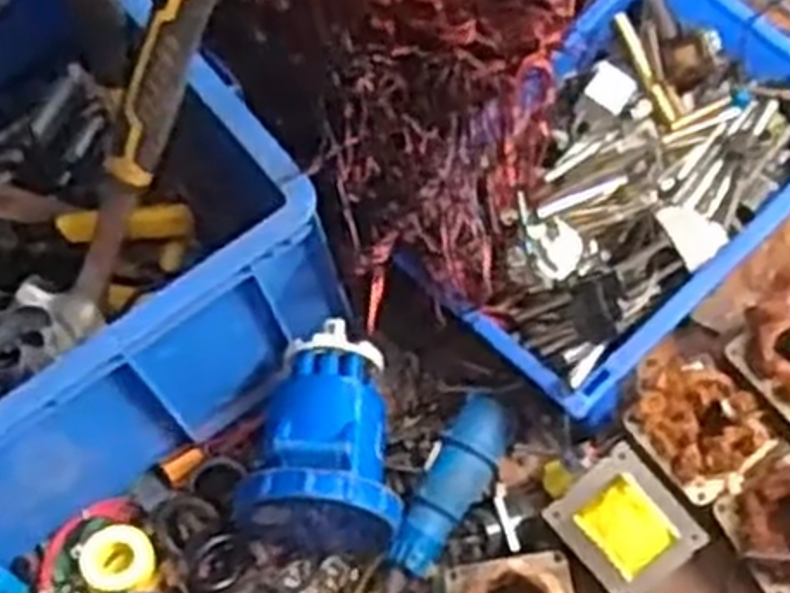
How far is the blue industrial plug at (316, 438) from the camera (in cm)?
81.4
